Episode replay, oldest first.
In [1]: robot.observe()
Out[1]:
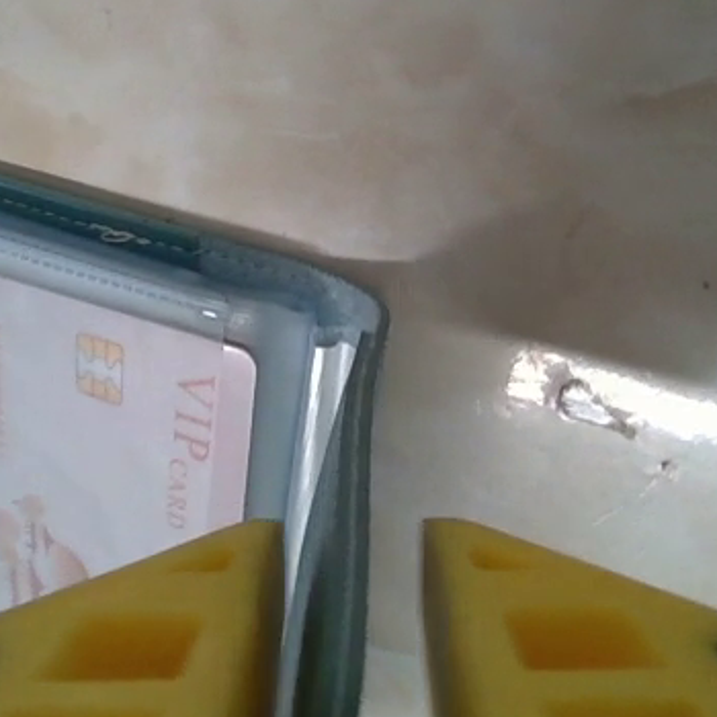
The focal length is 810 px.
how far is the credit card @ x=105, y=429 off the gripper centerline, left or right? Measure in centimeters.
left: 4.1
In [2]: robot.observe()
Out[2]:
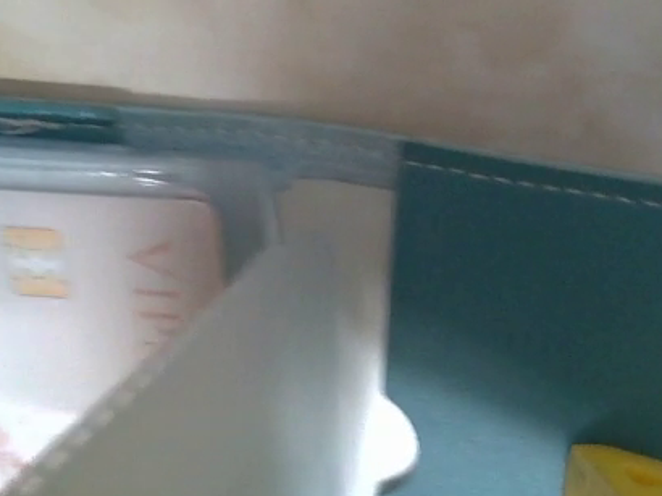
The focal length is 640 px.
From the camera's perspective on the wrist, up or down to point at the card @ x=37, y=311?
up
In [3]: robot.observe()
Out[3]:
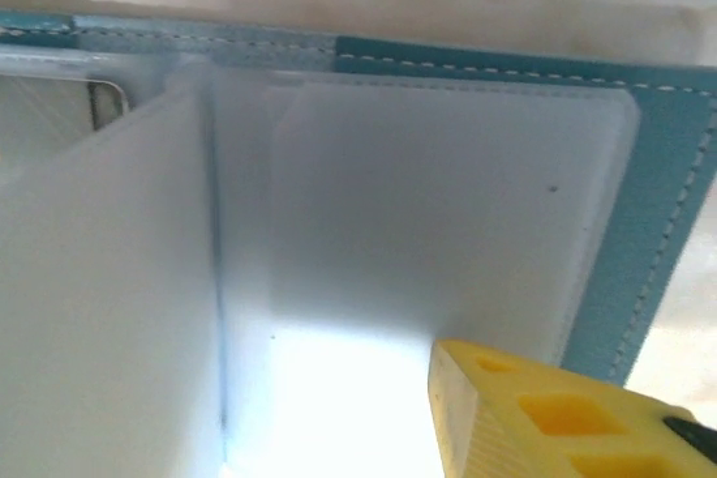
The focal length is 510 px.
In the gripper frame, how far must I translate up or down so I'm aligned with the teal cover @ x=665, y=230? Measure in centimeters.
up: 2.5
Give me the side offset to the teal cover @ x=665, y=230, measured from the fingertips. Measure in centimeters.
right: 6.2
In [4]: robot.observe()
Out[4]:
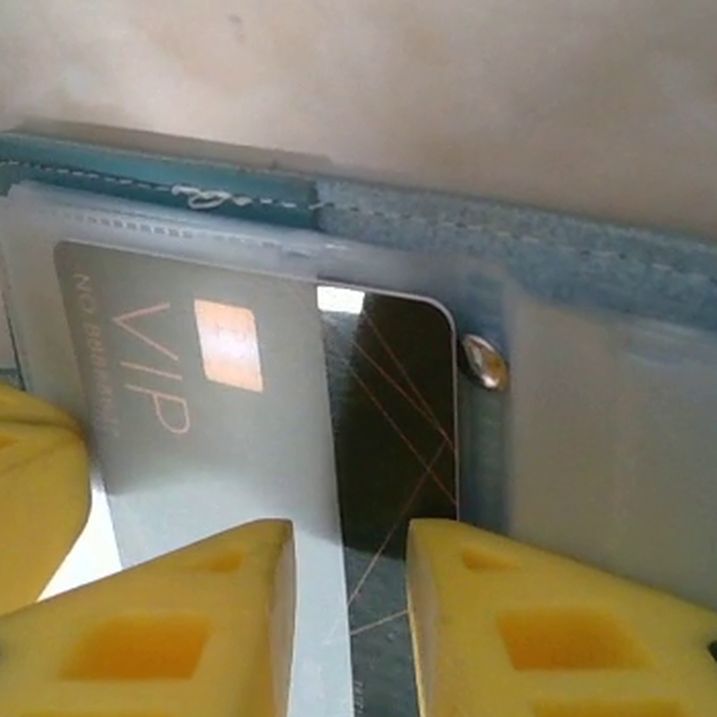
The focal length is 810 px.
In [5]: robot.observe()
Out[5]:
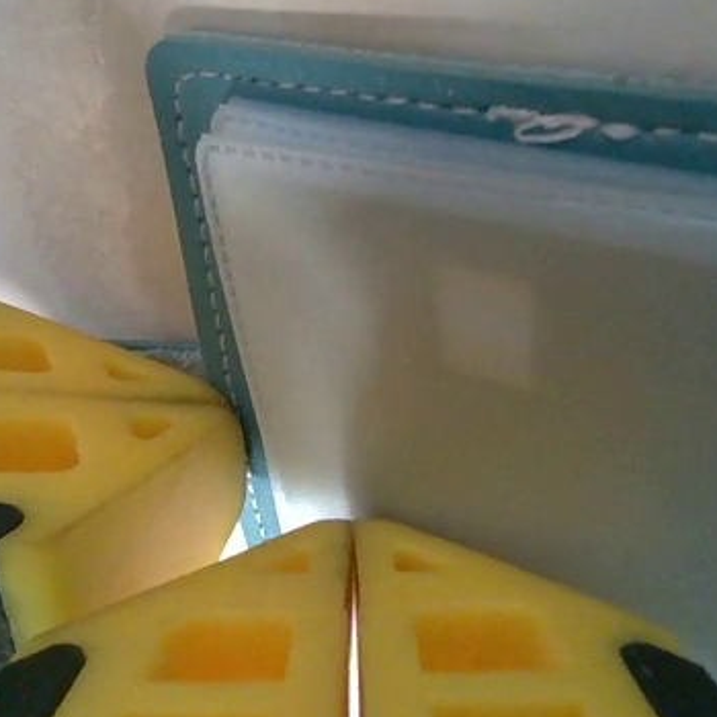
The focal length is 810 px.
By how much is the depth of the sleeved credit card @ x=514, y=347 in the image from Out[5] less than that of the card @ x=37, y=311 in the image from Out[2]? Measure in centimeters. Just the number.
3.4
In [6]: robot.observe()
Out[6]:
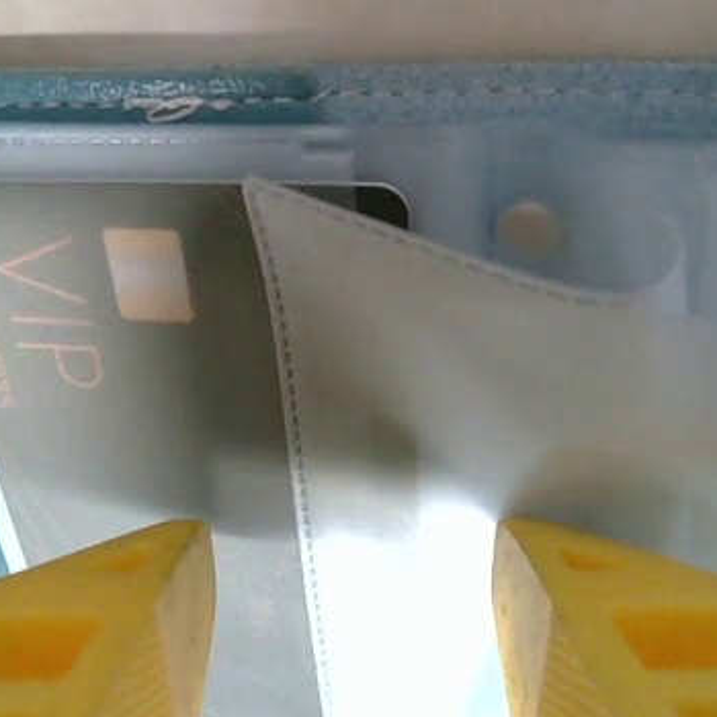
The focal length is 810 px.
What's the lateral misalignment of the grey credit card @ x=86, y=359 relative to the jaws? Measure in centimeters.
left: 3.1
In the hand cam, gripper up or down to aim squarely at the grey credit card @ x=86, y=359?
up
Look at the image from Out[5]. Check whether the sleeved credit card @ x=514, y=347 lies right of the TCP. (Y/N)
Y
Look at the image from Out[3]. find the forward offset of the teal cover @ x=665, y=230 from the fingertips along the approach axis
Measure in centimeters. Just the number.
0.5
